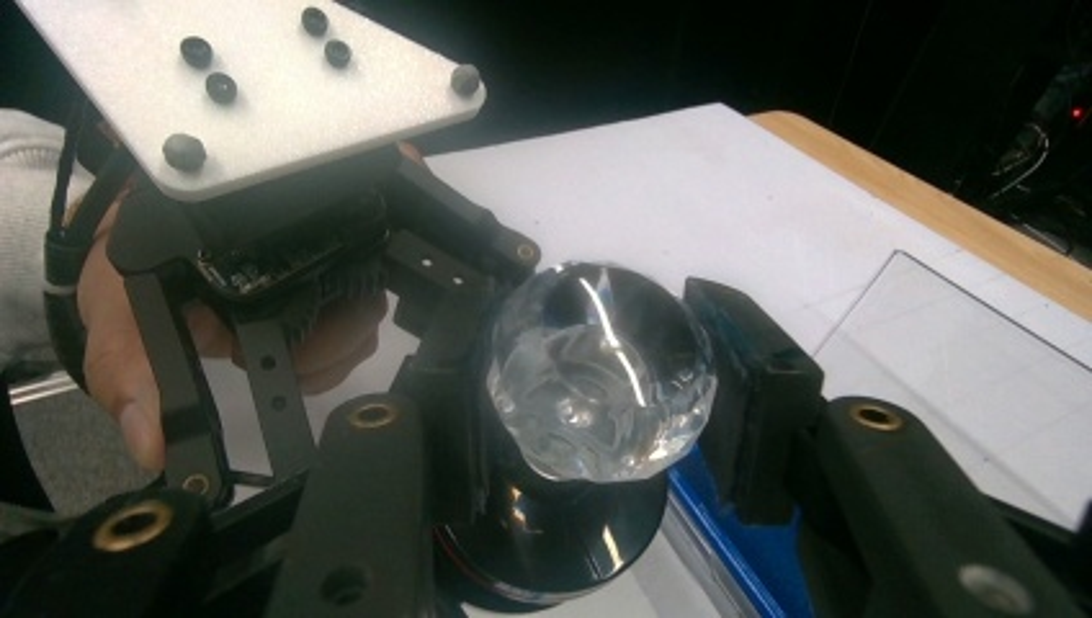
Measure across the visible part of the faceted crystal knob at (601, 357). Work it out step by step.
Actual size ≈ 3.4 cm
Endpoints: (601, 266), (601, 480)
Apparent size = 480 - 266 = 214 px
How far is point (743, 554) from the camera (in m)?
0.21
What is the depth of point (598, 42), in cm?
116.7
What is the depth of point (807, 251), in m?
0.39
